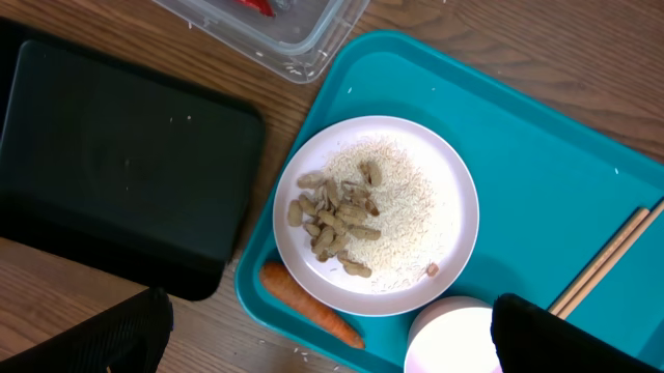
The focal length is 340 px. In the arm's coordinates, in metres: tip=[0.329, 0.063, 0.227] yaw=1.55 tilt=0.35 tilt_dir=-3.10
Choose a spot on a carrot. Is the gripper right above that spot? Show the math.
Carrot: at (277, 281)
Spot straight below the gripper: (336, 201)
Gap right in the image ≈ -0.053 m
Gap up in the image ≈ -0.076 m
Image right, in the arm's axes = (cos(yaw), sin(yaw)) = (cos(1.55), sin(1.55)) = (0.021, 1.000)
Image up, in the arm's axes = (-sin(yaw), cos(yaw)) = (-1.000, 0.021)
Move = gap right × image right + gap up × image up = -0.053 × (0.021, 1.000) + (-0.076) × (-1.000, 0.021) = (0.075, -0.055) m
Target = tip + move = (0.329, 0.063) + (0.075, -0.055) = (0.404, 0.008) m
Length of the move = √(0.075² + (-0.055)²) = 0.093 m
Lined up (within 0.02 m)? 0.093 ≥ 0.02, so no
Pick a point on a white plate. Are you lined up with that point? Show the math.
White plate: at (339, 289)
Spot straight below the gripper: (336, 201)
Gap right in the image ≈ 0.004 m
Gap up in the image ≈ -0.091 m
Image right, in the arm's axes = (cos(yaw), sin(yaw)) = (cos(1.55), sin(1.55)) = (0.021, 1.000)
Image up, in the arm's axes = (-sin(yaw), cos(yaw)) = (-1.000, 0.021)
Move = gap right × image right + gap up × image up = 0.004 × (0.021, 1.000) + (-0.091) × (-1.000, 0.021) = (0.091, 0.002) m
Target = tip + move = (0.329, 0.063) + (0.091, 0.002) = (0.420, 0.065) m
Length of the move = √(0.091² + 0.002²) = 0.091 m
Lined up (within 0.02 m)? 0.091 ≥ 0.02, so no
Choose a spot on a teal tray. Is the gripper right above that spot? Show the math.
Teal tray: at (563, 182)
Spot straight below the gripper: (336, 201)
Gap right in the image ≈ 0.214 m
Gap up in the image ≈ 0.016 m
Image right, in the arm's axes = (cos(yaw), sin(yaw)) = (cos(1.55), sin(1.55)) = (0.021, 1.000)
Image up, in the arm's axes = (-sin(yaw), cos(yaw)) = (-1.000, 0.021)
Move = gap right × image right + gap up × image up = 0.214 × (0.021, 1.000) + 0.016 × (-1.000, 0.021) = (-0.012, 0.214) m
Target = tip + move = (0.329, 0.063) + (-0.012, 0.214) = (0.317, 0.277) m
Length of the move = √((-0.012)² + 0.214²) = 0.214 m
Lined up (within 0.02 m)? 0.214 ≥ 0.02, so no
